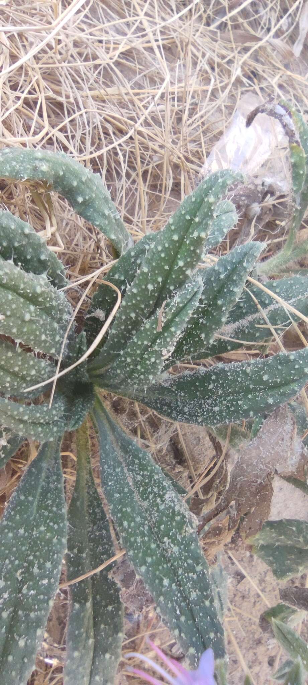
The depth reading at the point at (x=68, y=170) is 0.216 meters.
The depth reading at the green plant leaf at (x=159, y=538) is 0.214 meters.
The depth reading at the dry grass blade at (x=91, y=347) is 0.221 meters.
